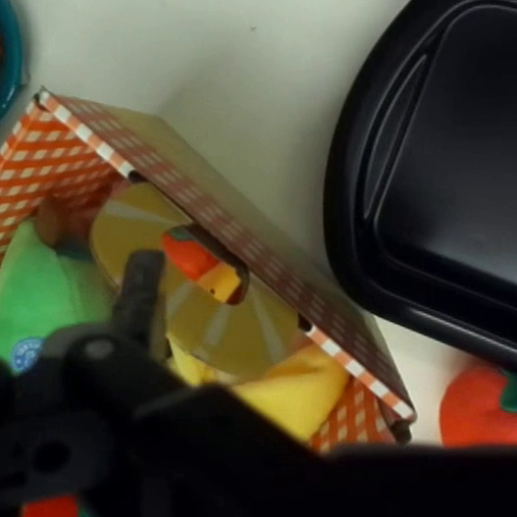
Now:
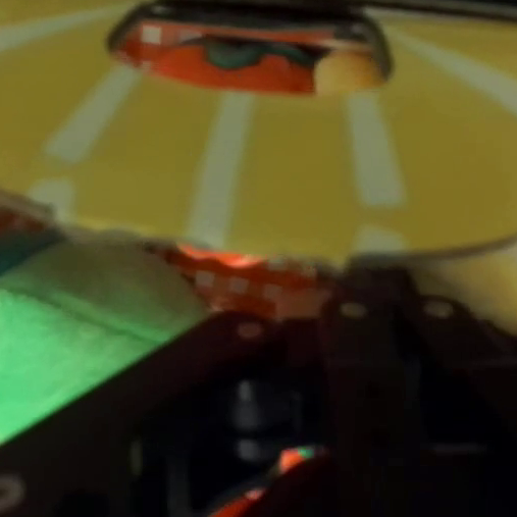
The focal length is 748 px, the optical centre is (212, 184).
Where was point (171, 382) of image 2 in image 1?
on the gripper
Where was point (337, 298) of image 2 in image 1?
on the gripper
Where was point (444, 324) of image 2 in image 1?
on the gripper
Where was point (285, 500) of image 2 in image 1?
on the gripper
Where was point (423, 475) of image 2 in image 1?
on the gripper
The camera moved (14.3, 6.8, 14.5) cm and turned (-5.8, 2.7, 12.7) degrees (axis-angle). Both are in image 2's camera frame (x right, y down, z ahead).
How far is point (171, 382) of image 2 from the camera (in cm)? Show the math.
Match in image 1: it moves with the camera, so can't triangulate
Depth ≈ 10.7 cm
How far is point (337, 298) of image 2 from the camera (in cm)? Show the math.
Match in image 1: it moves with the camera, so can't triangulate
Depth ≈ 13.4 cm
